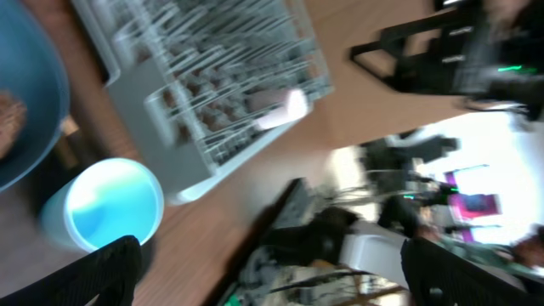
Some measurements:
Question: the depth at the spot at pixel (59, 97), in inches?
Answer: Its depth is about 9.4 in.

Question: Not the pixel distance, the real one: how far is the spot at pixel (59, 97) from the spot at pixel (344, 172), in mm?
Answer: Looks like 3204 mm.

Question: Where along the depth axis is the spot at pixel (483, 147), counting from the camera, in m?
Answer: About 2.769 m.

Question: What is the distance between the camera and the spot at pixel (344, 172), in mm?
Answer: Estimated at 3265 mm.

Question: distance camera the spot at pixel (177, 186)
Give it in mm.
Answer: Around 332 mm.

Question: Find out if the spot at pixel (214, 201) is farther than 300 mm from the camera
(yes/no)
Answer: Yes

